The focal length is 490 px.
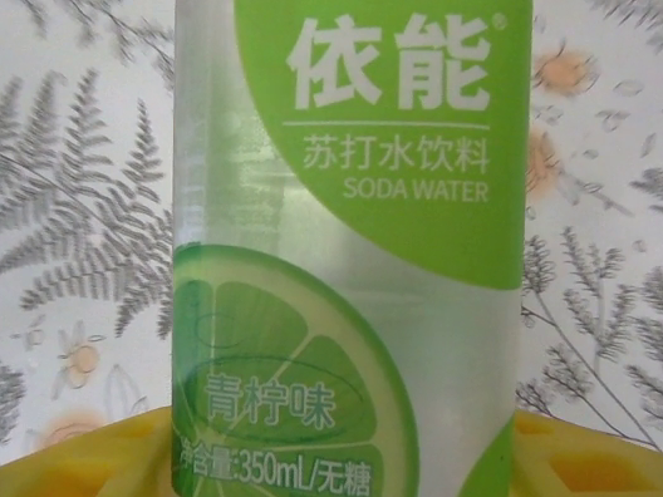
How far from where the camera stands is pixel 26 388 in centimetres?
19.9

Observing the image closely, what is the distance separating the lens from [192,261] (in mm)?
66

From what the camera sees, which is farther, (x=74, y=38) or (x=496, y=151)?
(x=74, y=38)

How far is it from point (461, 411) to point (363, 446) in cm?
1.3

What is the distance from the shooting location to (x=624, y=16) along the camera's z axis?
178mm

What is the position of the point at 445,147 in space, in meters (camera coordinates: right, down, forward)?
(0.014, -0.012, 0.060)

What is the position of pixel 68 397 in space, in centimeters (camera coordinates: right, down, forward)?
(-10.6, 6.0, 19.5)

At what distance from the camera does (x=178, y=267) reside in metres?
0.069

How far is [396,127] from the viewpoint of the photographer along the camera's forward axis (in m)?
0.061

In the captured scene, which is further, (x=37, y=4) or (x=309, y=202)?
(x=37, y=4)

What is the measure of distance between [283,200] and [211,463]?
1.41 inches

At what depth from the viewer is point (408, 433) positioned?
0.199ft

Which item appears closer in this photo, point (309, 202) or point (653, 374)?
point (309, 202)

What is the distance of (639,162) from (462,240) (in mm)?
147

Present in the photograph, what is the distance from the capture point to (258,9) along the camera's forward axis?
2.51 inches

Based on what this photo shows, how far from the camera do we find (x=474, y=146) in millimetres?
61

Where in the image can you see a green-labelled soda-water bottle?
(350, 259)

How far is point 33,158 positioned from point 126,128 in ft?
0.148
